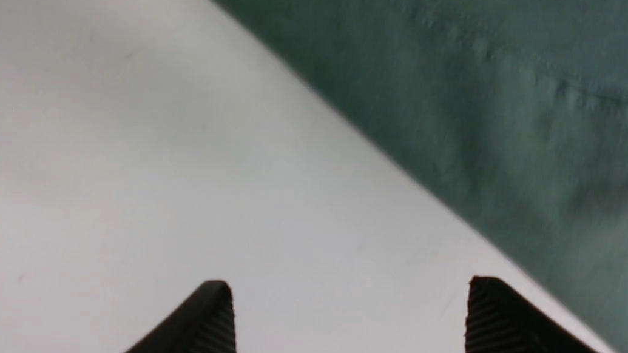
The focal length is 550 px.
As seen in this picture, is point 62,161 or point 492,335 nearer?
point 492,335

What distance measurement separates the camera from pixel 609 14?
195 millimetres

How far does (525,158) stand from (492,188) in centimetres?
1.6

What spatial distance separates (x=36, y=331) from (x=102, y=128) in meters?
0.075

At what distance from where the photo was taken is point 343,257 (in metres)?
0.207

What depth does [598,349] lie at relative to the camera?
24.3cm

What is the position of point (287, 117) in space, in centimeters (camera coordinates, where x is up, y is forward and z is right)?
(2.0, 19.0, -0.9)

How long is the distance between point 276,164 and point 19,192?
84 millimetres

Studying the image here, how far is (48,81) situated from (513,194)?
167 mm

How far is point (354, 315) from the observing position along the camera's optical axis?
21.5cm

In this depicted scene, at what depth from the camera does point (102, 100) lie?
180 millimetres

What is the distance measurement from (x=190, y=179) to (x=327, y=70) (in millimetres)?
60

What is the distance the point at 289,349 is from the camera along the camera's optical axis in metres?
0.214

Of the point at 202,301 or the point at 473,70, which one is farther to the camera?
the point at 473,70

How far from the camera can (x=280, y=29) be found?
0.593 ft

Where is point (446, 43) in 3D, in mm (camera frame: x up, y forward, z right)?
(45, 186, 45)

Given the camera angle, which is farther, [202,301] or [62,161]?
[62,161]

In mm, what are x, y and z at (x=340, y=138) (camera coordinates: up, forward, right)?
(14, 195, 10)

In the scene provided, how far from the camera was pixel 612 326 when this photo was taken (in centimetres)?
24.0

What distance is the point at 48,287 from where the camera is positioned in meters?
0.192

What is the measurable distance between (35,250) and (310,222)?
0.093 m
